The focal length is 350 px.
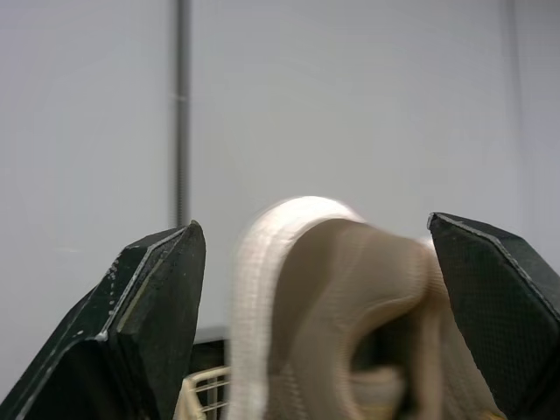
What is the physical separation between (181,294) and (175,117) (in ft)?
2.094

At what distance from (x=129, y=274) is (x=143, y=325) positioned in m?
0.011

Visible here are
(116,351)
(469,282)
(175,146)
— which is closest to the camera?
(116,351)

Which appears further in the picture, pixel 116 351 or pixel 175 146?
pixel 175 146

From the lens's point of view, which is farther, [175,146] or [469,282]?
[175,146]

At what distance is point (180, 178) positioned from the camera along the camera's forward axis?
2.130ft

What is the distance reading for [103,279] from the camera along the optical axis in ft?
0.218

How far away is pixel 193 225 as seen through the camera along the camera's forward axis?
0.096m

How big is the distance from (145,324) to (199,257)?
0.125 ft

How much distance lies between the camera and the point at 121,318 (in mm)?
59

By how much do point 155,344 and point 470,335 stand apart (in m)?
0.071

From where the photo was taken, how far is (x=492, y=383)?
7.4cm

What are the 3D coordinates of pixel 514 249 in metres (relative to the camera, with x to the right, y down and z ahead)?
(0.048, 0.009, 0.071)

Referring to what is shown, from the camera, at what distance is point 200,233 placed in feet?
0.336

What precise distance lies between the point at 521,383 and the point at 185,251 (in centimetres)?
7.5

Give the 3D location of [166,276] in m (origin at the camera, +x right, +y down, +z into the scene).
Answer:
(-0.024, 0.014, 0.072)

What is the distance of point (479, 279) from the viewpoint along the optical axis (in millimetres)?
77

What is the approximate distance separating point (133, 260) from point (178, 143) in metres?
0.625

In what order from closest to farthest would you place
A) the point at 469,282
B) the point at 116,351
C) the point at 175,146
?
the point at 116,351
the point at 469,282
the point at 175,146

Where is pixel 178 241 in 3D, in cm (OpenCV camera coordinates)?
(-2.4, 0.8, 8.1)

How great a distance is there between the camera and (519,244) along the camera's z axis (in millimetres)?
72

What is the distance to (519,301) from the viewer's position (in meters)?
0.064

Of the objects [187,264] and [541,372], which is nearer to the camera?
[541,372]
